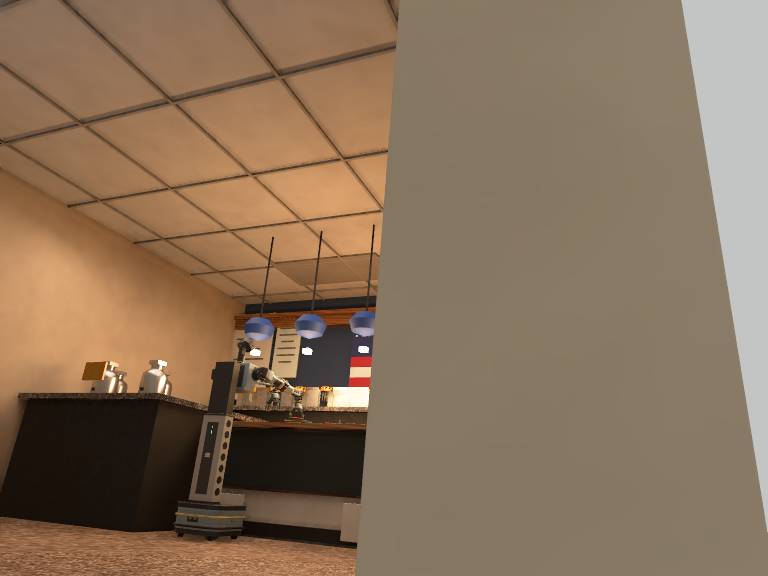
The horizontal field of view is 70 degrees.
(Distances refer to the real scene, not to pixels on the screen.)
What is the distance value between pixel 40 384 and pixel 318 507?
3.018 metres

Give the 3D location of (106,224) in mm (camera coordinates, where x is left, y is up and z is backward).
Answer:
(3056, 699, -6049)

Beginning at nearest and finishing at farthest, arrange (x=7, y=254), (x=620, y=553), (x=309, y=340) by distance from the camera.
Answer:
(x=620, y=553) → (x=7, y=254) → (x=309, y=340)

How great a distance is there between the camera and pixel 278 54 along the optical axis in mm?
3493

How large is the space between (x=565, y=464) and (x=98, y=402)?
17.231ft

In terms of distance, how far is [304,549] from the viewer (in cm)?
389.5

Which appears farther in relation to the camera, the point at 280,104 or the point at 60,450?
the point at 60,450

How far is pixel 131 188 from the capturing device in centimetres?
525.3

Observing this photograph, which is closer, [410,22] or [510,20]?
[510,20]

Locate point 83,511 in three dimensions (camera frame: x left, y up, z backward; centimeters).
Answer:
(241.8, -179.8, -442.0)

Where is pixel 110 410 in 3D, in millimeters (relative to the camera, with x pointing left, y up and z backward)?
(2335, -1046, -4691)

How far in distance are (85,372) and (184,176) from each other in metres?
1.944

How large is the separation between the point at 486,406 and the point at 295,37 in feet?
11.436

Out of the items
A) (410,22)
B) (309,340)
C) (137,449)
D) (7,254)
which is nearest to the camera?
(410,22)

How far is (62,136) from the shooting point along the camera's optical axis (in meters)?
4.515

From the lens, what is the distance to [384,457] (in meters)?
0.322

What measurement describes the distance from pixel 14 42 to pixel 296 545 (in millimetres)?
3966

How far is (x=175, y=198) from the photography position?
538.0 centimetres

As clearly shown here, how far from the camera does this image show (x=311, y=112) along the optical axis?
13.152ft

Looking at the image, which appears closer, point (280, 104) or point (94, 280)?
point (280, 104)

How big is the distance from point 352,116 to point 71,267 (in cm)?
356.6

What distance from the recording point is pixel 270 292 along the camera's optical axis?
7801mm

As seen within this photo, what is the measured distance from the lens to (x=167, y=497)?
14.906 feet
